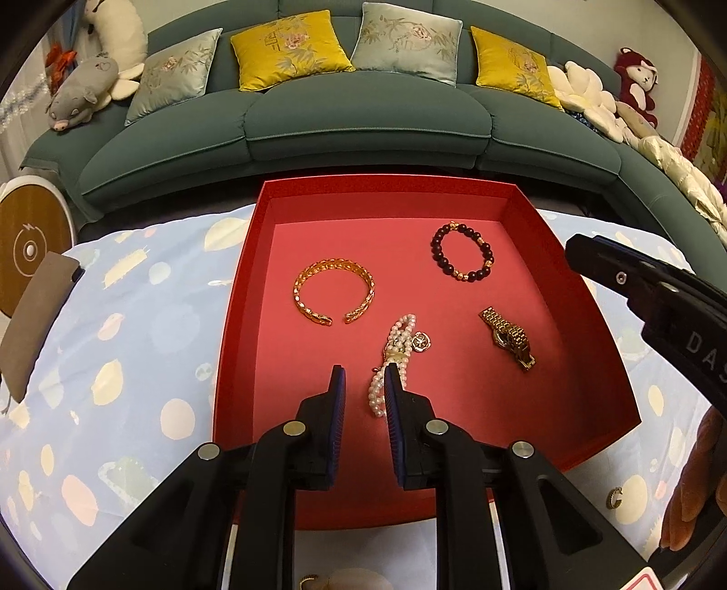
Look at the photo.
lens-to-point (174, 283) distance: 21.2 cm
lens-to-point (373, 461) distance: 14.4 cm
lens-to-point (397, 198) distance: 24.4 cm
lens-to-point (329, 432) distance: 7.4 cm
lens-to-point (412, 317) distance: 19.1 cm
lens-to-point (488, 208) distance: 25.8 cm
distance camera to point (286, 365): 17.5 cm
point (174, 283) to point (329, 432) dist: 21.9 cm
